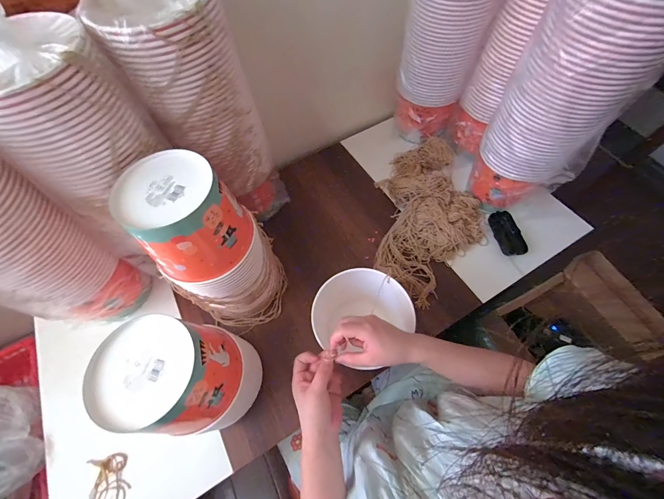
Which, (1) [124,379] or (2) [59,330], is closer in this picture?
(1) [124,379]

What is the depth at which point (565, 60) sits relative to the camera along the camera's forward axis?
401mm

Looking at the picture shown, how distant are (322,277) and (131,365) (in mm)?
385

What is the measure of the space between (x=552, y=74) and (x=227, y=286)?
0.60m

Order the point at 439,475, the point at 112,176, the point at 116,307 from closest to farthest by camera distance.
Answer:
the point at 439,475
the point at 112,176
the point at 116,307

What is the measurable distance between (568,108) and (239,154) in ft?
1.76

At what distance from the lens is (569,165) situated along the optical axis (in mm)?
541

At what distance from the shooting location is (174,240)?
14.17 inches

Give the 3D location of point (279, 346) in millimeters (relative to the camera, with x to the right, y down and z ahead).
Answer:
(-105, 195, 573)

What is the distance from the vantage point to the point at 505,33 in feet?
1.74

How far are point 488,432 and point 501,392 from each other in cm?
11.9

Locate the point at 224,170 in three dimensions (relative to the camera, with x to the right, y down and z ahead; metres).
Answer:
(-0.188, -0.138, 0.501)

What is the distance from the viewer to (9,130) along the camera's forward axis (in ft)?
1.01

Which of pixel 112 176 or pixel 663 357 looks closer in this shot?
pixel 112 176

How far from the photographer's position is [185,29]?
1.105 feet

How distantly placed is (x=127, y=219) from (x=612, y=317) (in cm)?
96.6

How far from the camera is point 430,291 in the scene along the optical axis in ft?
1.97

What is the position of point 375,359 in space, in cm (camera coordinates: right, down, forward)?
(5.9, 14.9, 38.8)

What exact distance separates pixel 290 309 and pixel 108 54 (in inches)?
19.15

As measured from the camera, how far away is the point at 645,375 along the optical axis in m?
0.59

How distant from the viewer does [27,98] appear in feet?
0.95

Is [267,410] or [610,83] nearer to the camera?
[610,83]

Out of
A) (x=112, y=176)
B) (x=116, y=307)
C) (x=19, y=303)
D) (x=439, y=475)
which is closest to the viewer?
(x=439, y=475)
